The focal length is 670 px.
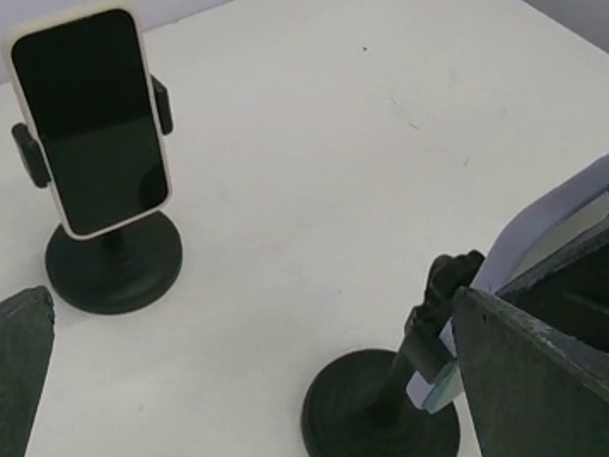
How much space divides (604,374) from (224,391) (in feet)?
1.379

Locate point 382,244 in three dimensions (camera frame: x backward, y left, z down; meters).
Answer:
(-0.596, -0.068, 0.014)

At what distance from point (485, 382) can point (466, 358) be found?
11mm

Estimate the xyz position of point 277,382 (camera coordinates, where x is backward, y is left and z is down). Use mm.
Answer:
(-501, 21, 115)

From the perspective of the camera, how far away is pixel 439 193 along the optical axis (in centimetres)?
64.2

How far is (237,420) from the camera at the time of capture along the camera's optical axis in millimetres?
479

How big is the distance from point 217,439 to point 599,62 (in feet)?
2.055

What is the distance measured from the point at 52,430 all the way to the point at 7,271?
14.8cm

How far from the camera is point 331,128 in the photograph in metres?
0.684

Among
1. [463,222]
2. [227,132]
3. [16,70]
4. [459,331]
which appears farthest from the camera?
[227,132]

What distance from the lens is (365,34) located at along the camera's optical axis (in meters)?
0.794

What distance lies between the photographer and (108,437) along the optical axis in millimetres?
460

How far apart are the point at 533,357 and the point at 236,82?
25.20 inches

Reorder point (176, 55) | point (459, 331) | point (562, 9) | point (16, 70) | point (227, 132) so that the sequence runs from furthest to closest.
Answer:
point (562, 9), point (176, 55), point (227, 132), point (16, 70), point (459, 331)

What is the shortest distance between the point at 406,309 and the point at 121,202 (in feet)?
0.826

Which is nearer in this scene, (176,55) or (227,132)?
(227,132)

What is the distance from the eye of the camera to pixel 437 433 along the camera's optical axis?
1.572 feet

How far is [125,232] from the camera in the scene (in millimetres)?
552

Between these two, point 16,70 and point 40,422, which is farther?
point 40,422

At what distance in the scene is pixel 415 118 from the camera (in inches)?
27.79

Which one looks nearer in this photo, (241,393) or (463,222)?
(241,393)

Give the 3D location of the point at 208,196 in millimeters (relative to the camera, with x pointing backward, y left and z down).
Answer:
(-610, 88, -29)

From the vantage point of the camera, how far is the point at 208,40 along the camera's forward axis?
0.759 metres
